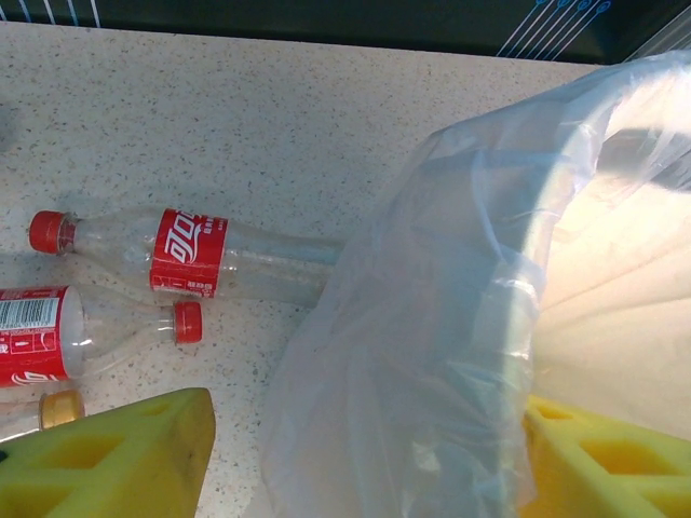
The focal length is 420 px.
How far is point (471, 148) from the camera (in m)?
0.105
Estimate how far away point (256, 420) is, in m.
0.326
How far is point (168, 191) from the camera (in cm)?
36.5
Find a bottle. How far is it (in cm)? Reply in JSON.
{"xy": [61, 331], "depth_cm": 25.1}
